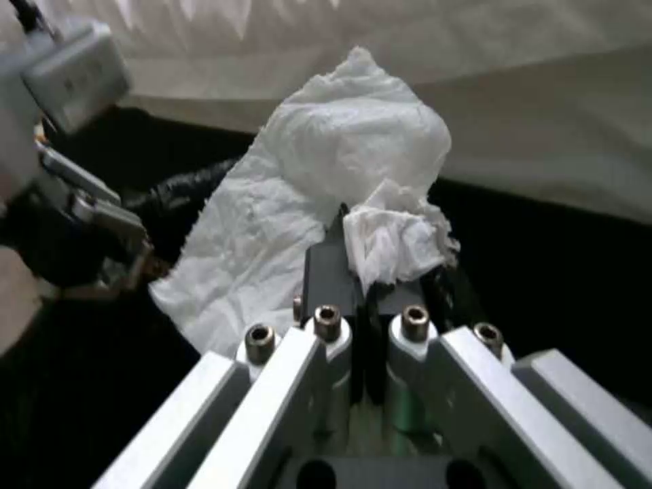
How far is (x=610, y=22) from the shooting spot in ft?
0.74

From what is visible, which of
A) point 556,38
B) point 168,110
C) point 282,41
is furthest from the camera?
point 168,110

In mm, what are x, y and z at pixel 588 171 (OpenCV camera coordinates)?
(218, -46, 272)

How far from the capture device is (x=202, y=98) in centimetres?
42.3

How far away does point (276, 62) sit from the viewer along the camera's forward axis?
0.36 meters

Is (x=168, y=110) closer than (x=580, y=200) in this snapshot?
No

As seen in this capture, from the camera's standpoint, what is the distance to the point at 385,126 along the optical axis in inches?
5.52

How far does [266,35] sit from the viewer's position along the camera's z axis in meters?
0.35

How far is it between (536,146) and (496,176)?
4.1 centimetres

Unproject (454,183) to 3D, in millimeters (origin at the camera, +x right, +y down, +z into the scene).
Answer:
(131, -47, 339)

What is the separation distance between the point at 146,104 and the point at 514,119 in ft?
1.57

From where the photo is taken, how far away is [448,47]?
272 millimetres

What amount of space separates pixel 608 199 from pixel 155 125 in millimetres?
571

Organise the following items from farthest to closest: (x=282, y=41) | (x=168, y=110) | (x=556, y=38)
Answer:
1. (x=168, y=110)
2. (x=282, y=41)
3. (x=556, y=38)

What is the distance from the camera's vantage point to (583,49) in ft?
0.78

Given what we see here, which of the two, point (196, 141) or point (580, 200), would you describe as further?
point (196, 141)

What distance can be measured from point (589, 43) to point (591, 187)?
0.303ft

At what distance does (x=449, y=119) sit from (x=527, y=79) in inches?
2.46

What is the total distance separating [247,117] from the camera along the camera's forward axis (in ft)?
1.35

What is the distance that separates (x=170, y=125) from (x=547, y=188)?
489mm

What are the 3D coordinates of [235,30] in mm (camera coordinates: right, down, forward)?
(-103, -181, 371)

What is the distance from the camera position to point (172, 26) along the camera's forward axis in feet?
1.37
